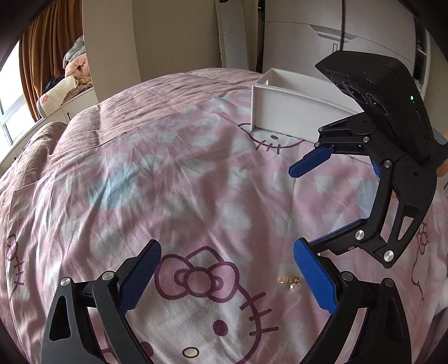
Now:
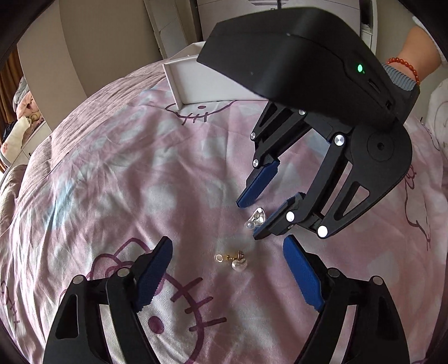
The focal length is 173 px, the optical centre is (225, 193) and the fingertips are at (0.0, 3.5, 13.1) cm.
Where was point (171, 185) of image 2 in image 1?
[246, 207]
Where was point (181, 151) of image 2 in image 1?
[254, 176]
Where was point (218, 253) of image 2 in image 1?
[280, 275]
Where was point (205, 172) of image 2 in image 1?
[275, 203]
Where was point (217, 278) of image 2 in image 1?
[276, 295]
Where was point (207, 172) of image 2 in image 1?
[277, 203]
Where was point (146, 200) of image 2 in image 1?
[220, 213]
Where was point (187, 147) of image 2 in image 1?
[260, 174]
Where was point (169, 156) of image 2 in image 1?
[244, 178]
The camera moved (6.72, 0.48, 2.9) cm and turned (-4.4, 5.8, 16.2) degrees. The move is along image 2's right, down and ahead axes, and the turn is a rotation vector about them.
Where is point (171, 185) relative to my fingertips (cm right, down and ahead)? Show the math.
In image 1: (246, 207)
Lens distortion: small
Corrected for the turn = (246, 207) rotated by (4.4, -5.8, -16.2) degrees = (230, 190)
Disparity in x = 230 - 171 = 59 px
Pixels from centre = 230 - 225 = 5 px
Depth = (focal length · move right - pixels from centre · move ahead) / disparity = (173 · 6.72 - 5 · 2.9) / 59 = (1162.56 - 14.5) / 59 = 1148.06 / 59 = 19.5 cm
Right of the camera ≈ -6.4 cm
Down from the camera ≈ -0.9 cm
From the fingertips = (right, down, depth) - fingertips = (-6.4, -0.9, 19.5) - (0.0, 3.5, 13.1) = (-6.4, -4.4, 6.4) cm
Would the fingertips close on that exact spot? no
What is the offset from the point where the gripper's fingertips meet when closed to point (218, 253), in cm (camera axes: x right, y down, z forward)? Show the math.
In image 1: (280, 275)
Lens distortion: too large to triangulate
Depth by eye ≈ 14.3 cm
Right of the camera ≈ -0.6 cm
Down from the camera ≈ 5.2 cm
From the fingertips = (right, down, depth) - fingertips = (-0.6, 5.2, 14.3) - (0.0, 3.5, 13.1) = (-0.6, 1.7, 1.2) cm
Would the fingertips close on that exact spot? no
